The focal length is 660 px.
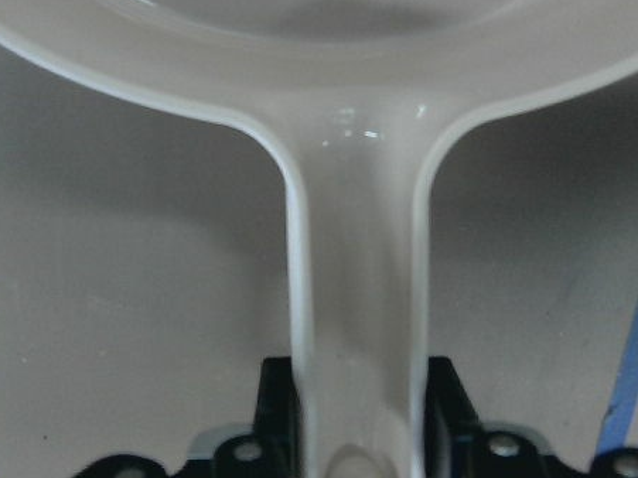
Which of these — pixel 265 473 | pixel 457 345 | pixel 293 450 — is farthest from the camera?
pixel 457 345

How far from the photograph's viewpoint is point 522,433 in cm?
11.4

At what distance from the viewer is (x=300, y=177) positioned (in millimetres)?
149

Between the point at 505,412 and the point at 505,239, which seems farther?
the point at 505,412

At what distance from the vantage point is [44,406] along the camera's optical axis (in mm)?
234

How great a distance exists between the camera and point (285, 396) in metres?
0.135

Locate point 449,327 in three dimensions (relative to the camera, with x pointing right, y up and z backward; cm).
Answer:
(4.5, -3.0, -22.8)

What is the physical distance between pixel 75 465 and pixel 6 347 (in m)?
0.053

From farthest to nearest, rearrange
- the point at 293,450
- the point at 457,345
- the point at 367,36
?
the point at 457,345
the point at 367,36
the point at 293,450

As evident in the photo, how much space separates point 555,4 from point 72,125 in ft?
0.470

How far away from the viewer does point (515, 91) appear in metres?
0.145

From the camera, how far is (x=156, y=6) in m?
0.182

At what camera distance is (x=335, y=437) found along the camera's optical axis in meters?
0.165

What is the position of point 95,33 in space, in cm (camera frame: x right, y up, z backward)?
(-5.6, 5.1, -16.3)

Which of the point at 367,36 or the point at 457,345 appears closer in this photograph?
the point at 367,36

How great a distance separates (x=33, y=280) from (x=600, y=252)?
0.187m

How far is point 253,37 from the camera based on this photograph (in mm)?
186

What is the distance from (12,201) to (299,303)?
110 mm

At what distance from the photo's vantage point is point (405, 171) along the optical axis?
153mm

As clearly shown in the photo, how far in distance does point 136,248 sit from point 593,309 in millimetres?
155

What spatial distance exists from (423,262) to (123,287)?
110mm

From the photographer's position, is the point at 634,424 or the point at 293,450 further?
the point at 634,424

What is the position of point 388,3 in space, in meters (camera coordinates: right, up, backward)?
(0.019, 0.066, -0.185)
